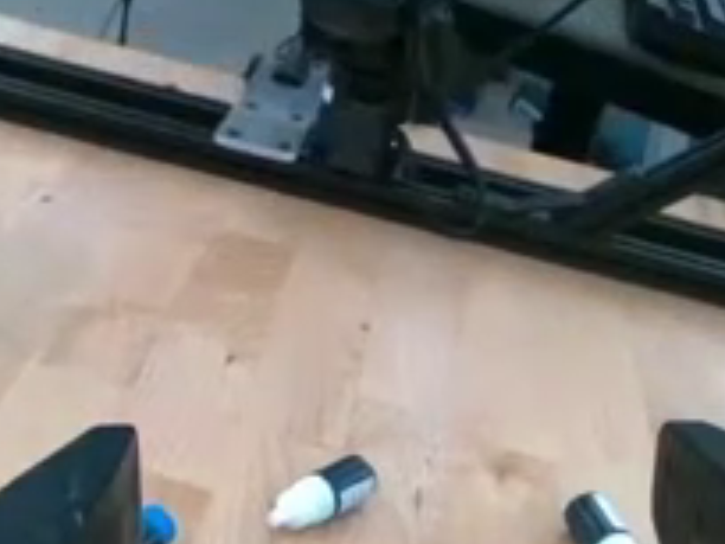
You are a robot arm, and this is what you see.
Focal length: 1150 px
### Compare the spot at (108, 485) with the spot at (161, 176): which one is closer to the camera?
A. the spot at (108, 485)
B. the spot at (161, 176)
A

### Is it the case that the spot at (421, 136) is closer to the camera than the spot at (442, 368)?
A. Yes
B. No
B

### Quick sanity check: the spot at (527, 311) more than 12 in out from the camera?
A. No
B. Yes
B

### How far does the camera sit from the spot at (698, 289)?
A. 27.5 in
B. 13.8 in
A

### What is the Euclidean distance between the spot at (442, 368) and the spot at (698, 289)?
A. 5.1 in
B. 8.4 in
B

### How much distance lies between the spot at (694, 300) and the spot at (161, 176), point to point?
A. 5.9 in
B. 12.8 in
B

